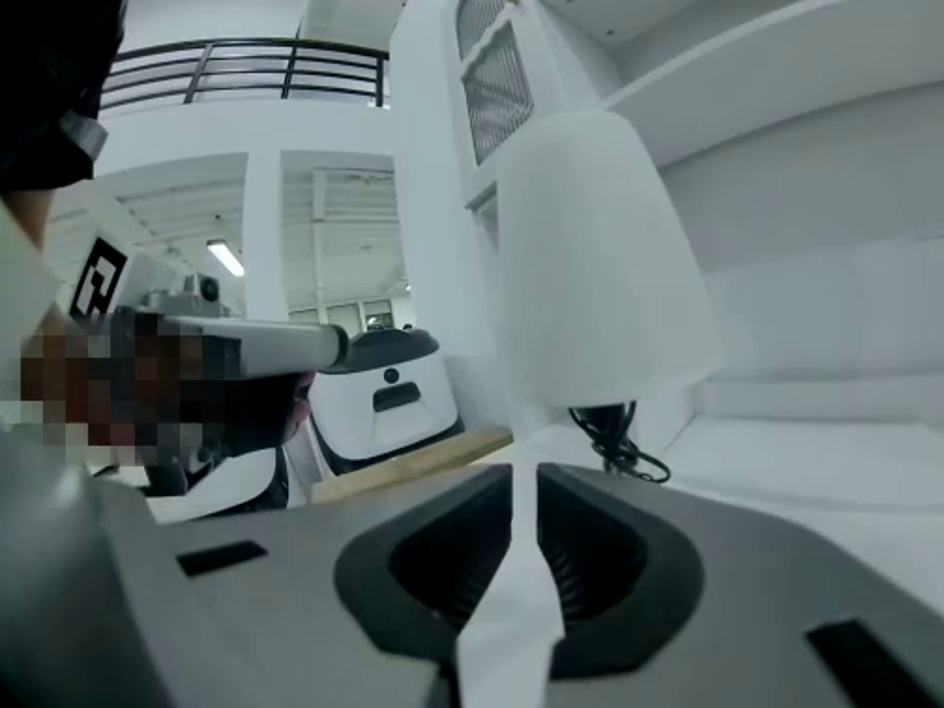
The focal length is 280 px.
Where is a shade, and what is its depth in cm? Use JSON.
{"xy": [605, 293], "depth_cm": 13.6}
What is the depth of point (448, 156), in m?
1.143
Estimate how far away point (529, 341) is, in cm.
16.1
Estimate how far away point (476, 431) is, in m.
0.915
